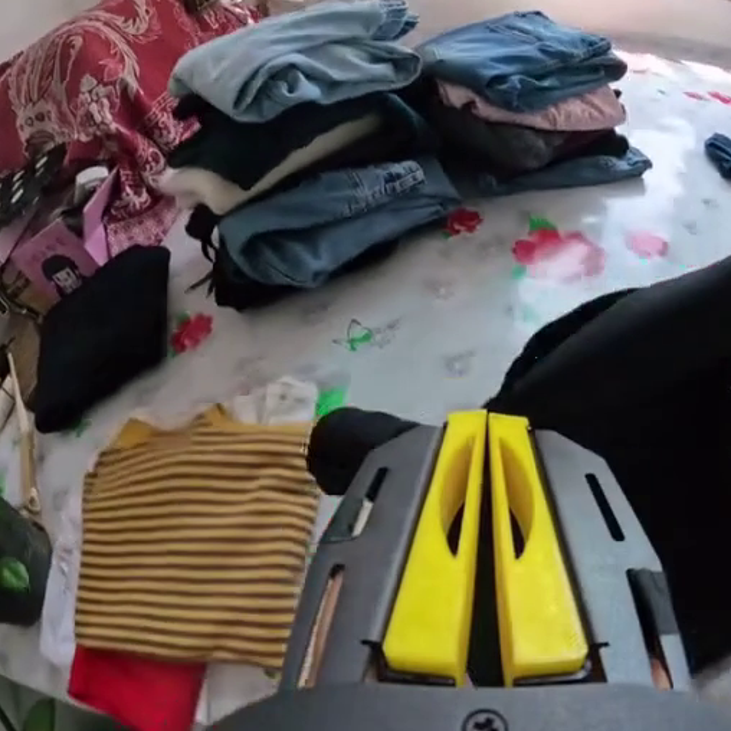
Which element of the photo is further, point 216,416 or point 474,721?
point 216,416

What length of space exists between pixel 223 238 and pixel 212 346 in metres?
0.191

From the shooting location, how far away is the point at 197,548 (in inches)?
16.59

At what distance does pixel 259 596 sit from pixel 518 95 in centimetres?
77.1

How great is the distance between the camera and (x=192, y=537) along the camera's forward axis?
16.94 inches

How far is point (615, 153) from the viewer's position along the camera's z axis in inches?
27.42

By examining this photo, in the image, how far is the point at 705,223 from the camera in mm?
587

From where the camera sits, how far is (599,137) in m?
0.671

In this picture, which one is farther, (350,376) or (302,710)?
(350,376)

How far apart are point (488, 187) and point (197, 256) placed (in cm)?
61.9

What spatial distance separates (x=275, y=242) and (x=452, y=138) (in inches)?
14.04

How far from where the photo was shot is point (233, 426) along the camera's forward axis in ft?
1.692

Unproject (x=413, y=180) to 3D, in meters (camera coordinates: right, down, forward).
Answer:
(0.060, -0.284, 0.594)

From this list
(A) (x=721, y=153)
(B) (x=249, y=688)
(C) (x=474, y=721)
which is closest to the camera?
(C) (x=474, y=721)

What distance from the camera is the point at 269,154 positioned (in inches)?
21.07

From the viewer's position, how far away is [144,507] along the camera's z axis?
471mm

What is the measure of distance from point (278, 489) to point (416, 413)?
0.196 m

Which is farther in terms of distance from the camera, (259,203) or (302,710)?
(259,203)

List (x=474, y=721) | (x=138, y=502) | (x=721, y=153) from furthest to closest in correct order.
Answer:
1. (x=721, y=153)
2. (x=138, y=502)
3. (x=474, y=721)

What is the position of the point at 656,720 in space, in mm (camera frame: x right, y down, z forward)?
(36, 50, 31)

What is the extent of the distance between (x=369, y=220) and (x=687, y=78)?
1.604 m

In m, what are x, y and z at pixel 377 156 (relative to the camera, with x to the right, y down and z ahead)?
(0.002, -0.329, 0.608)

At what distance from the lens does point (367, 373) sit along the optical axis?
573mm
